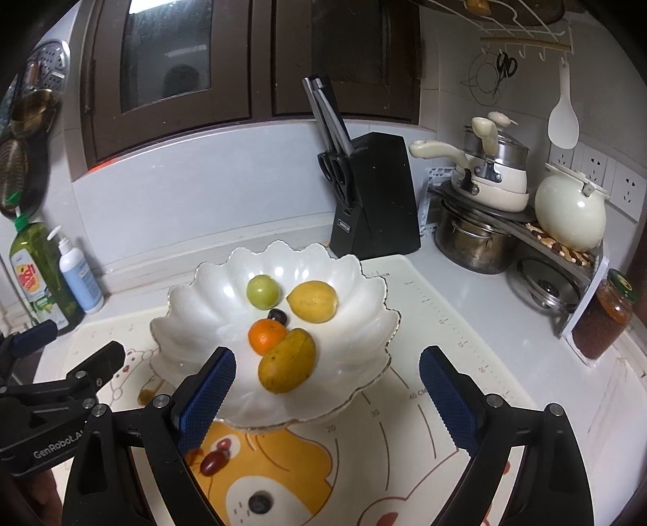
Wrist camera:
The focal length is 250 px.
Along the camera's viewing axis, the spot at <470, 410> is 6.4 cm out.
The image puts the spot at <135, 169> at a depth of 30.5 cm.
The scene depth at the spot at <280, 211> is 46.6 cm.
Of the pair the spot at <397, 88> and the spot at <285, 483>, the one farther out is the spot at <397, 88>.
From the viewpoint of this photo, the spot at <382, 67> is 40.8 cm away.
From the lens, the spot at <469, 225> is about 40.8 cm away.
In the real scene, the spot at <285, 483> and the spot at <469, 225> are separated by 48.3 cm, point to point.
